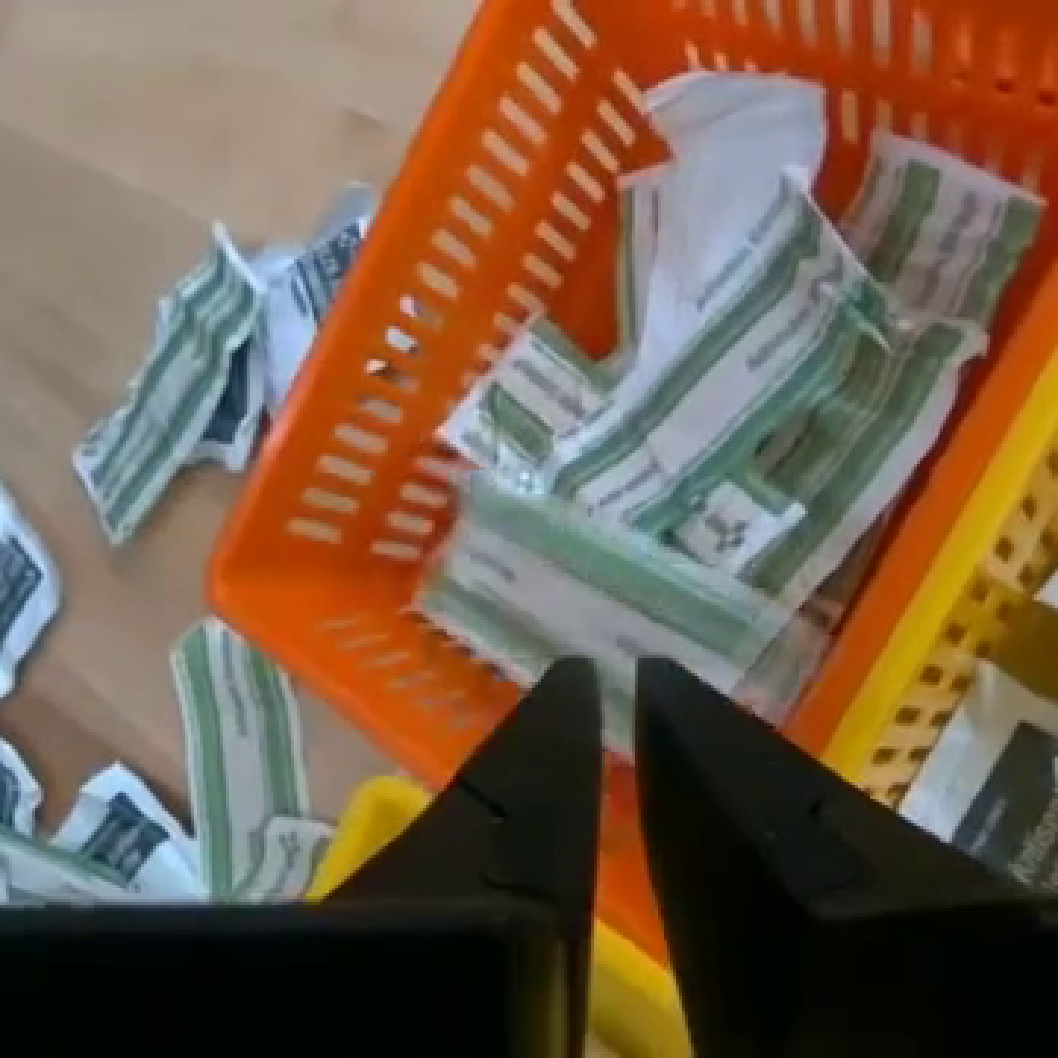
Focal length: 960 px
If the photo is flipped horizontally, on which side of the green-and-white strip packet located at (944, 221) would the green-striped packet located at (239, 703) appear: left or right?
Right
Relative to the green-striped packet located at (239, 703), is the camera's pointing error a leftward one?
No
With a depth crop keeping only points closer than some threshold, which of the green-and-white strip packet located at (944, 221) or the green-striped packet located at (239, 703) could be kept while the other is removed?
The green-and-white strip packet
Counting pixel columns from the left edge, does the green-and-white strip packet located at (944, 221) come before the middle column?
No
A robot ignoring depth compares the image sizes of the green-and-white strip packet located at (944, 221) and the green-striped packet located at (239, 703). Would it overestimate or underestimate the true size of the green-and-white strip packet located at (944, 221) relative to the green-striped packet located at (239, 703)?
Overestimate
